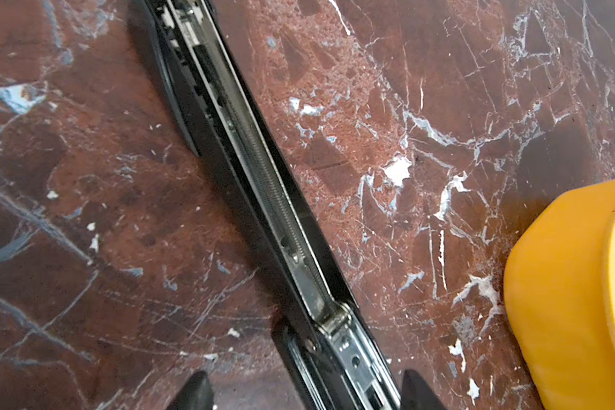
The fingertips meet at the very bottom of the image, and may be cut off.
You're trying to reach the yellow bin at (577,292). Move left or right?
Answer:
right
Forward gap along the tool axis between gripper tips and the yellow bin at (577,292), in meters?
Answer:
0.08 m
